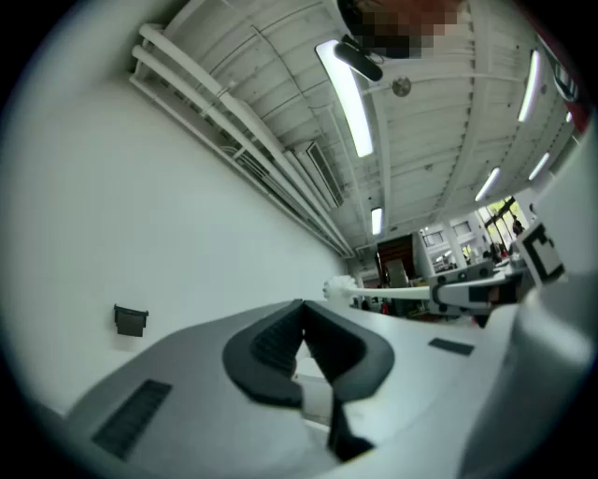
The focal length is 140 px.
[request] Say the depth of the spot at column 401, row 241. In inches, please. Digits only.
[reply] 157
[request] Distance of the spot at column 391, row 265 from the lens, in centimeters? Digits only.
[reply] 382
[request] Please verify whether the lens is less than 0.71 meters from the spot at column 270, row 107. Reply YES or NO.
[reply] NO.
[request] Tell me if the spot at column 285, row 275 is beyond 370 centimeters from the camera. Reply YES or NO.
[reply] NO.
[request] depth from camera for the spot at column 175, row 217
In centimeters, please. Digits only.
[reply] 78
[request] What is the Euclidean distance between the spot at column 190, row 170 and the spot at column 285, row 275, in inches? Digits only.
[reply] 60
